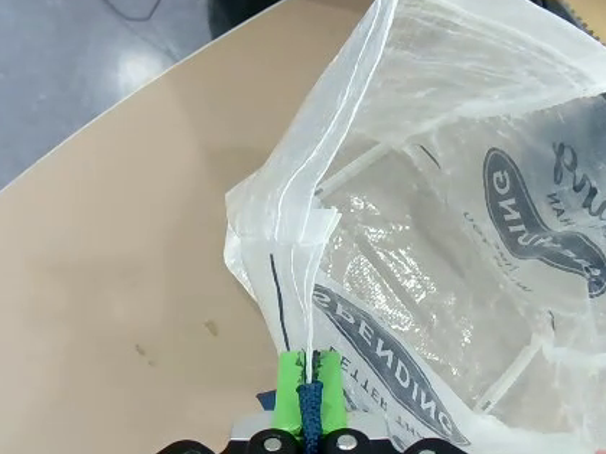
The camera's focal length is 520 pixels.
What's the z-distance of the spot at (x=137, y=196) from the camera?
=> It's about 39.4 centimeters away.
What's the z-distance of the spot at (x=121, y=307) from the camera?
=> Roughly 38.6 centimeters from the viewpoint.
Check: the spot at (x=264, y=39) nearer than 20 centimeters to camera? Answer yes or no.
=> no
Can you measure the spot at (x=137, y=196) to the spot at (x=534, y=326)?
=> Somewhere around 32.9 centimeters.
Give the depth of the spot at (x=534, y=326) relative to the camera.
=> Roughly 38.3 centimeters from the viewpoint.
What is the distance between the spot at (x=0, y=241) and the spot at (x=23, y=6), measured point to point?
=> Estimated: 118.7 centimeters.
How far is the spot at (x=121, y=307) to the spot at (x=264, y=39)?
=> Looks like 24.6 centimeters.
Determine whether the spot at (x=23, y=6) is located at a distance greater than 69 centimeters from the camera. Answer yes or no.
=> yes
